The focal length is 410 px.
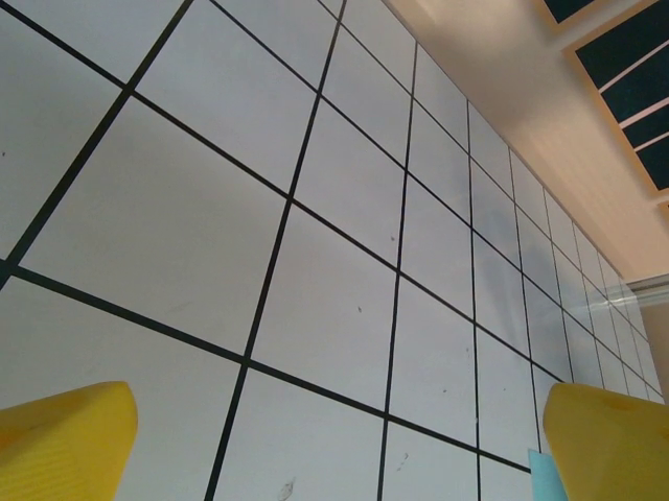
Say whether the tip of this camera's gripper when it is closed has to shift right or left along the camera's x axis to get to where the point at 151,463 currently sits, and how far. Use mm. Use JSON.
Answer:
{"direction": "left", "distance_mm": 69}

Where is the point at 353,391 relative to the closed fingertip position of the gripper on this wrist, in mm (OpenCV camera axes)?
(11, 44, 139)

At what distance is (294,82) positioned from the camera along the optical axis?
0.284 metres

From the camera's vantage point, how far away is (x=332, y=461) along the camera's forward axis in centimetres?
20.8

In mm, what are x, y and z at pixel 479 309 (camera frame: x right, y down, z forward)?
(128, 49, 361)

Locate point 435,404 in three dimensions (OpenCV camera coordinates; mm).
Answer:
(69, 102, 278)

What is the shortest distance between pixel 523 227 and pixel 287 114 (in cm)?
34.9

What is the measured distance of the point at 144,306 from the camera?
0.170m

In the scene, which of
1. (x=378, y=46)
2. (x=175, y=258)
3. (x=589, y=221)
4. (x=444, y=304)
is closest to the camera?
(x=175, y=258)

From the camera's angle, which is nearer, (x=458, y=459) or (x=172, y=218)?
(x=172, y=218)

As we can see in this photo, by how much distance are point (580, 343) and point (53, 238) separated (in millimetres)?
557

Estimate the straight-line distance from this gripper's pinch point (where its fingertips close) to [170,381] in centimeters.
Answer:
10.1

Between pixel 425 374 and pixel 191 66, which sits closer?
pixel 191 66

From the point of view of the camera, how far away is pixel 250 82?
0.834 feet

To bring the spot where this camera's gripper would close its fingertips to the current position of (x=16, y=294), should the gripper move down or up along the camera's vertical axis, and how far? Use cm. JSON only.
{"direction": "up", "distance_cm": 2.0}

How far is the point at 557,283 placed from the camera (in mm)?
518

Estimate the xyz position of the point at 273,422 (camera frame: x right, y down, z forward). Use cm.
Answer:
(-2.8, 7.9, 19.2)

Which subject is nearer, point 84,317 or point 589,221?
point 84,317

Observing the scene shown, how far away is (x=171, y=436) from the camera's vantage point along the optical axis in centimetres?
16.1

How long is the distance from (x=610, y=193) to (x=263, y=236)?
64.5 cm

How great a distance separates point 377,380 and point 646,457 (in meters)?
0.189

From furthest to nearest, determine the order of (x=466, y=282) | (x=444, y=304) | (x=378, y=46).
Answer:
1. (x=378, y=46)
2. (x=466, y=282)
3. (x=444, y=304)

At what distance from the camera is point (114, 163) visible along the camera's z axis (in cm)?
18.0

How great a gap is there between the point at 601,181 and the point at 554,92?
19.5cm

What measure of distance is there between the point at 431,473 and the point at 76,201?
0.243m

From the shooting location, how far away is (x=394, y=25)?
42.9 centimetres

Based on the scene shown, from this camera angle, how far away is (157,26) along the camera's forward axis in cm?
21.9
